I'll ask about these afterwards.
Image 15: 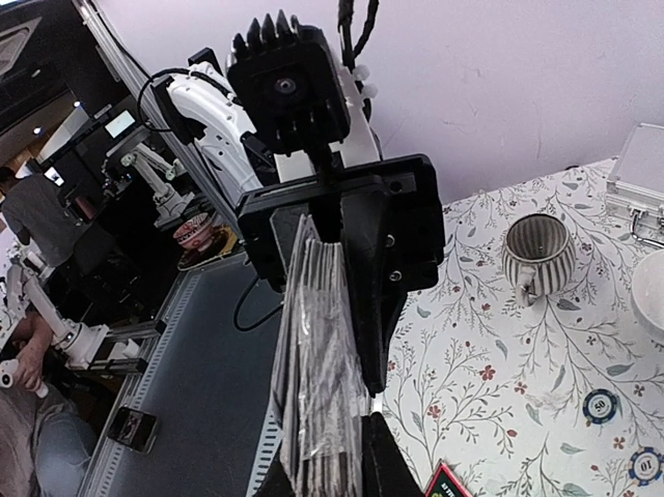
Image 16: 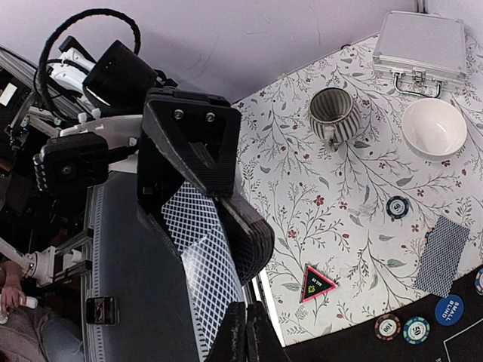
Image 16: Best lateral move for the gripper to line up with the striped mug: right.
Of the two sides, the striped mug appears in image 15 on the right.
